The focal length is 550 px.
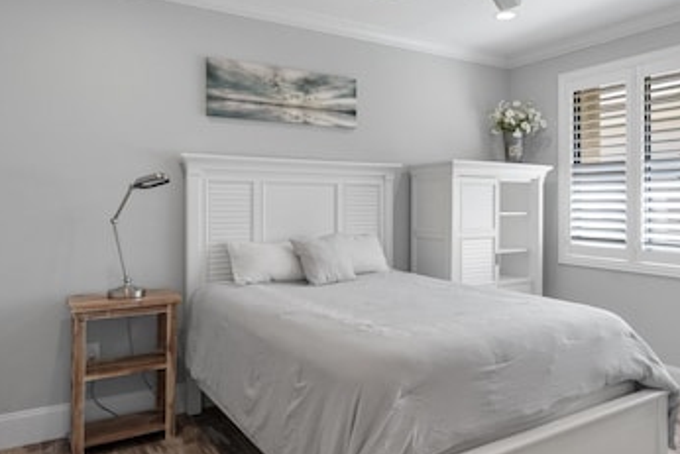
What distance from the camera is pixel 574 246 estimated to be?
4.30 meters

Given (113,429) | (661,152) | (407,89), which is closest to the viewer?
(113,429)

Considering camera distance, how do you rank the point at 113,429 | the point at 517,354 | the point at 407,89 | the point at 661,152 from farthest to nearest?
the point at 407,89 → the point at 661,152 → the point at 113,429 → the point at 517,354

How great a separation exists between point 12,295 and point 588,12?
3.99m

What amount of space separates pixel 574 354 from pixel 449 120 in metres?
2.83

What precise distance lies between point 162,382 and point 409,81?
2.82 metres

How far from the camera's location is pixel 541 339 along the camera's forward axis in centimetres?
203

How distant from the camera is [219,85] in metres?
3.52

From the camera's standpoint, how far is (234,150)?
363 cm

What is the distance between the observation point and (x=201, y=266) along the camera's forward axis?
3445 millimetres

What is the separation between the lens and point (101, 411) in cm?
327

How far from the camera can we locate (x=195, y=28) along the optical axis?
3462 millimetres

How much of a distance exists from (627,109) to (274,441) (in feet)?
11.0

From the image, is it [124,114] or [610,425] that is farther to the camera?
[124,114]

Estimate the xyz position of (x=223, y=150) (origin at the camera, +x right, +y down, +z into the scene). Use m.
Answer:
(-0.76, -0.52, 3.60)

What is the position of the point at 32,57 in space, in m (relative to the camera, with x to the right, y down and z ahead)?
(-1.68, -0.94, 3.04)

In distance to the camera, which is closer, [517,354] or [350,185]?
[517,354]

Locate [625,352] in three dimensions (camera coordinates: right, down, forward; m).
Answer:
(1.20, 0.52, 2.26)

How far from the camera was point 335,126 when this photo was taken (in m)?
3.98

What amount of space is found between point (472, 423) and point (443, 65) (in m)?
3.40

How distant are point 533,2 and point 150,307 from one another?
3.01 metres

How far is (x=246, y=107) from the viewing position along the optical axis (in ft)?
11.9
